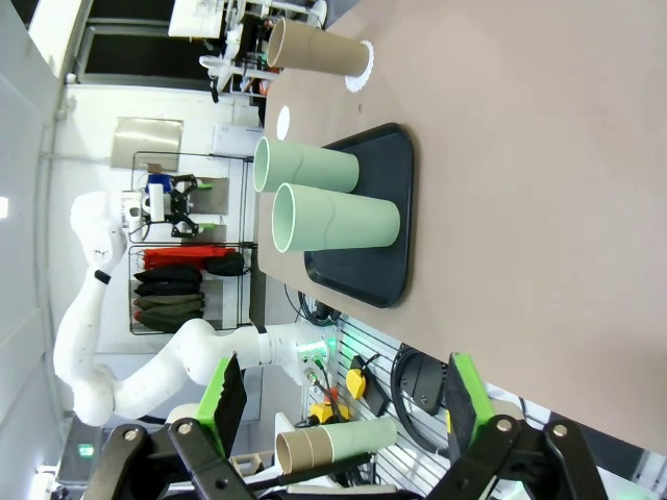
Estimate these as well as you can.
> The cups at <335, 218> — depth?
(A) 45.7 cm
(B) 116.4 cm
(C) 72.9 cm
A
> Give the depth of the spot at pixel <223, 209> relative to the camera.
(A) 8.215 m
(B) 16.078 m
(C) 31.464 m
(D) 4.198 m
D
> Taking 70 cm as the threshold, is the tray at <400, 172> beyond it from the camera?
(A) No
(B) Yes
A
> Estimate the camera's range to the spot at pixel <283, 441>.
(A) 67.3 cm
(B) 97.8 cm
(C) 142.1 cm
A
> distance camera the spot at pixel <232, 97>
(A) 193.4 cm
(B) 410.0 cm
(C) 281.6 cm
B
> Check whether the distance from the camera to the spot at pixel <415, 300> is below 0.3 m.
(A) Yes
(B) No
B
